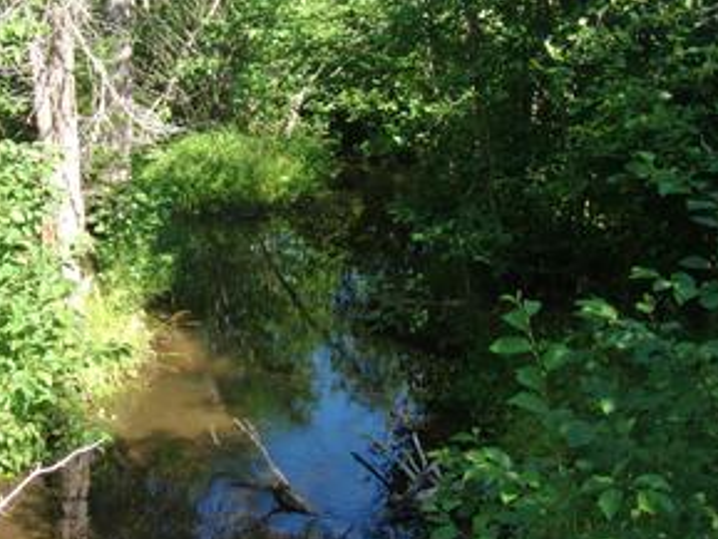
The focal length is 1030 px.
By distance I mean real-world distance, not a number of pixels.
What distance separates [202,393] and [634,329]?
19.7 feet

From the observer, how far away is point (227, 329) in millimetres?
11052

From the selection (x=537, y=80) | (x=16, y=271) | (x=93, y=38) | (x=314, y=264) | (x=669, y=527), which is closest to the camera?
(x=669, y=527)

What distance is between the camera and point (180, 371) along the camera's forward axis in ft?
31.6

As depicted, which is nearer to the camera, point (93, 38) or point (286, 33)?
point (93, 38)

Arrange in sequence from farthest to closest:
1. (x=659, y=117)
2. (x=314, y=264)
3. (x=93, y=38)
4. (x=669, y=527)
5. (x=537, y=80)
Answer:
(x=314, y=264) → (x=93, y=38) → (x=537, y=80) → (x=659, y=117) → (x=669, y=527)

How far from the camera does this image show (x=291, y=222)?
15.1 m

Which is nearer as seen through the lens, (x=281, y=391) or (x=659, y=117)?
(x=659, y=117)

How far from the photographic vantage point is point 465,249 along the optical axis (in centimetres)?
829

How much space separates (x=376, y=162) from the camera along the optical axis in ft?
58.9

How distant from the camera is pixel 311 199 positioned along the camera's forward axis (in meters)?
15.9

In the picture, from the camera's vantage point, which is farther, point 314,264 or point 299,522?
point 314,264

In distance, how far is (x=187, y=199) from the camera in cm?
1459

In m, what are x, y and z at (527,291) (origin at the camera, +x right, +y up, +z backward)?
(1.37, -0.17, -8.58)

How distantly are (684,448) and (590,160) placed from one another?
4237mm

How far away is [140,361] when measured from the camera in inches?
371

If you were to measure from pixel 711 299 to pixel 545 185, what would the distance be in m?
4.42

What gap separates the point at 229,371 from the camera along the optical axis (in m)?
9.82

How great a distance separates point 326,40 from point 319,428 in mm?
4865

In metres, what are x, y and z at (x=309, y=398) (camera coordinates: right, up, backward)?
(-0.46, -1.15, -9.36)

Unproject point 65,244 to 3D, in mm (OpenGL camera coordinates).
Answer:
(-2412, 203, -8315)

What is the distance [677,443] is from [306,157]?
12714mm

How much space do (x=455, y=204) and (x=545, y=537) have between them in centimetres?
524
